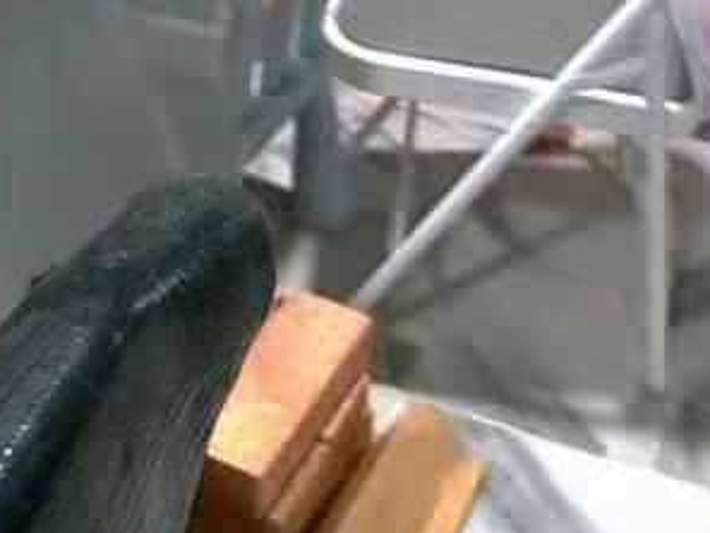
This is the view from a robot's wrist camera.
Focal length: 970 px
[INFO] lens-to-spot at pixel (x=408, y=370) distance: 44 inches
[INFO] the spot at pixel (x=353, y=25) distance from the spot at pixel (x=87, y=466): 34 inches
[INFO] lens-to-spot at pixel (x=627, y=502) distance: 39 inches
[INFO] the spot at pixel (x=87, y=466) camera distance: 3 inches
